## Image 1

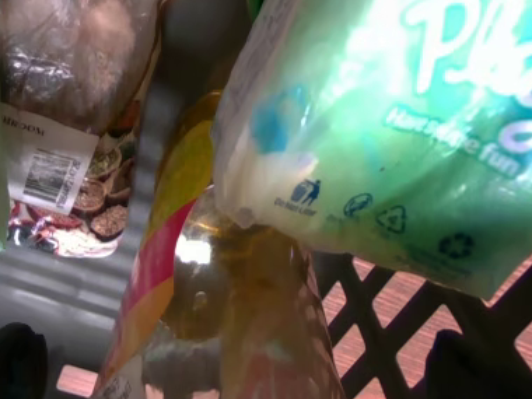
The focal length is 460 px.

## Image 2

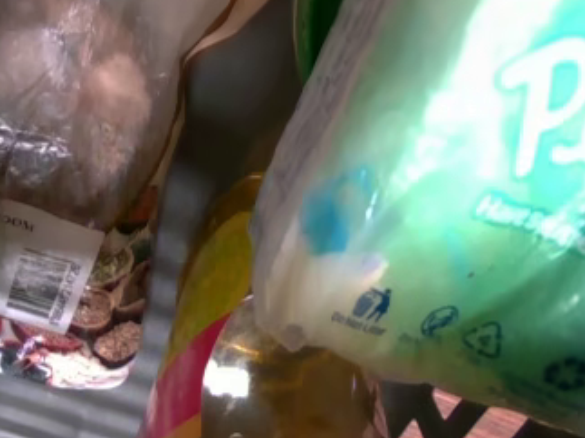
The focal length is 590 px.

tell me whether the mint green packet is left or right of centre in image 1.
Right.
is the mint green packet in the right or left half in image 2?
Right.
